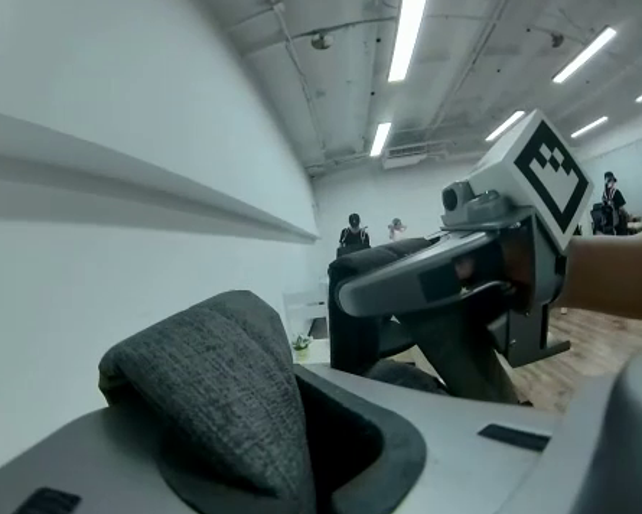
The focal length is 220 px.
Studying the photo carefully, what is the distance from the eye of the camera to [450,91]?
2932mm

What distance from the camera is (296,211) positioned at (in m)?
2.723

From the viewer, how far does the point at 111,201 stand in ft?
1.539

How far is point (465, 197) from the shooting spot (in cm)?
16.6

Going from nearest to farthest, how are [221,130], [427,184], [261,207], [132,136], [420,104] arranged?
1. [132,136]
2. [221,130]
3. [261,207]
4. [420,104]
5. [427,184]

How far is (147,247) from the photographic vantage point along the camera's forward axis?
1.982 feet

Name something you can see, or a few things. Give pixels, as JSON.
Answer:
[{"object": "grey woven shoulder strap", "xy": [225, 384]}]

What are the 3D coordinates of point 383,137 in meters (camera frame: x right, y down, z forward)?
(1.208, -2.207, 3.815)

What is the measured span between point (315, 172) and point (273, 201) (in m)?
3.777

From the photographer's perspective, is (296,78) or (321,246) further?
(321,246)

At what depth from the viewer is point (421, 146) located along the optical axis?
14.931ft

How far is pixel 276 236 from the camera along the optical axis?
2195 mm

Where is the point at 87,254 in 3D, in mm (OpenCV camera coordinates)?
(-606, -9, 376)

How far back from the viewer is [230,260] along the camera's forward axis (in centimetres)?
118.5

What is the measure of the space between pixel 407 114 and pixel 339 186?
220.9 cm

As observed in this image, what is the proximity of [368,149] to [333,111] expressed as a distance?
5.509 feet

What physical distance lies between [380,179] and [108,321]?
5.626 m

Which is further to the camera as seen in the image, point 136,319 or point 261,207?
point 261,207
